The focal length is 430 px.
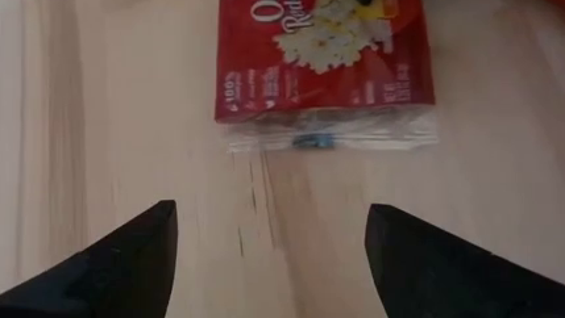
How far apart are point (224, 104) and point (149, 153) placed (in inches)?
2.26

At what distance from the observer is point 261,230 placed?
8.43 inches

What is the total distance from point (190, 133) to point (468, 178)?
0.468 ft

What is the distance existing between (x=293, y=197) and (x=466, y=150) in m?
0.08

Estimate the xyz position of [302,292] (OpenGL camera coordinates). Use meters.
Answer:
(0.009, -0.062, -0.202)

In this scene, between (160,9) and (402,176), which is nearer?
(402,176)

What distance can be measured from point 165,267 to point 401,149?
0.15m

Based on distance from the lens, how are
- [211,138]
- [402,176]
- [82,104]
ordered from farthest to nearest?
[82,104] > [211,138] > [402,176]

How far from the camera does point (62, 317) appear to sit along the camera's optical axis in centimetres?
5.0

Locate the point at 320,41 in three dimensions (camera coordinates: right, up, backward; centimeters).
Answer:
(1.9, 6.0, -21.9)

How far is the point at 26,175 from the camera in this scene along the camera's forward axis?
258mm

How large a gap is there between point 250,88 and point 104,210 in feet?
0.36

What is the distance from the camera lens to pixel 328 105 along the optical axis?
0.21 m

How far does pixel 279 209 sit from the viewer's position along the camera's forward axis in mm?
215

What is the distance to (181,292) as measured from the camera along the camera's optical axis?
21.5cm

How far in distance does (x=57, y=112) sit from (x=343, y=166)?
188 mm

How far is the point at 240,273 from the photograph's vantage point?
21.1 cm

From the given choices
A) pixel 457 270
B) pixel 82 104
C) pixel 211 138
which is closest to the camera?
pixel 457 270

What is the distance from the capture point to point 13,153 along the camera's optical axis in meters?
0.27

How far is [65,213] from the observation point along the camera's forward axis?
0.24 m

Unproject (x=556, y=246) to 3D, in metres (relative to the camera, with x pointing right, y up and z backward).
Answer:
(0.111, -0.036, -0.185)

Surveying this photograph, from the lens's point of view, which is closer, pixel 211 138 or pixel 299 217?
pixel 299 217

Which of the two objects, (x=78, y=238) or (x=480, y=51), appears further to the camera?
(x=78, y=238)
